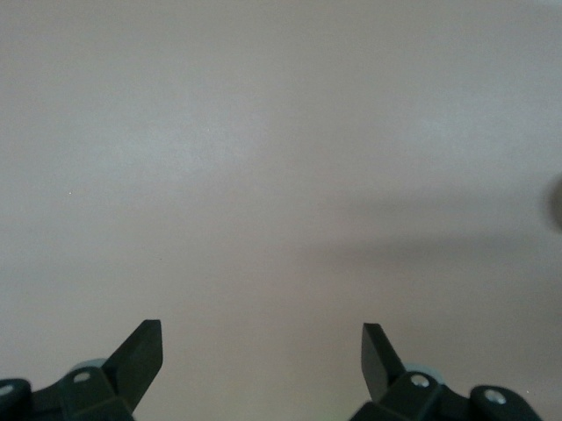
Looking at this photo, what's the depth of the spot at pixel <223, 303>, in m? 0.642 m
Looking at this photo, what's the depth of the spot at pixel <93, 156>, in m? 0.617 m
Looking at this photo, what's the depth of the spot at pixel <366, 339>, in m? 0.143 m
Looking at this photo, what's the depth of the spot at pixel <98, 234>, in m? 0.632 m
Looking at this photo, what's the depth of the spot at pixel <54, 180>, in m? 0.623 m
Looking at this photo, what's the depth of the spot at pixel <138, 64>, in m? 0.600 m
